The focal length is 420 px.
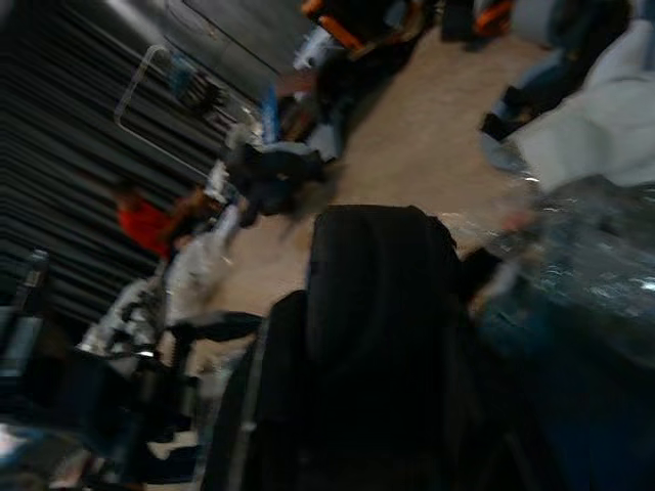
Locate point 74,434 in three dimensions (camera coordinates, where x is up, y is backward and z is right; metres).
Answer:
(-0.108, -0.228, -0.141)

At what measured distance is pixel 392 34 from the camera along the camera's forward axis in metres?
0.394

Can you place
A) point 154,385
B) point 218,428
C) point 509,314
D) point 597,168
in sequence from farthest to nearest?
point 154,385, point 509,314, point 597,168, point 218,428

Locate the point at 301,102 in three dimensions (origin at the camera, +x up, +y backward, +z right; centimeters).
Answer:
(16.4, -50.0, -3.3)

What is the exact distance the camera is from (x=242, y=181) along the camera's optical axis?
1.323 feet

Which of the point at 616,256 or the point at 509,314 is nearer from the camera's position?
the point at 616,256

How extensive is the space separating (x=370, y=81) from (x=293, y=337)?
385 millimetres

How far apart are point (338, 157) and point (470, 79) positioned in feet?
0.490

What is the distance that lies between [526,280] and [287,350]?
99mm

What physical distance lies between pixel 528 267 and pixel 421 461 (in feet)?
0.285

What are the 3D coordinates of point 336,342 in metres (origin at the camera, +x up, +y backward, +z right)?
(-0.020, -0.079, 0.001)

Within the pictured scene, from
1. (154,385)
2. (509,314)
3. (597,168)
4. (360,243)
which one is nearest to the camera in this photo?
(360,243)

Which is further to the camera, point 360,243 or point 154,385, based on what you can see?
point 154,385

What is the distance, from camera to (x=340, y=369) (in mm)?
78

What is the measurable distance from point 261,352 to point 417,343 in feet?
0.099

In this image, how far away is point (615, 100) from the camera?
115 millimetres

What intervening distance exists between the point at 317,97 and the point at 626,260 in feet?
1.080

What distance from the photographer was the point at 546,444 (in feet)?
0.208

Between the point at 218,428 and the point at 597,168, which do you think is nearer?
the point at 218,428

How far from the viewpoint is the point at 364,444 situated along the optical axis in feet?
0.264

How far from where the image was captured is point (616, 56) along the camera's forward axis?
0.166 metres

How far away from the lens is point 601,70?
16.9cm

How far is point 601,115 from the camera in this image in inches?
4.51
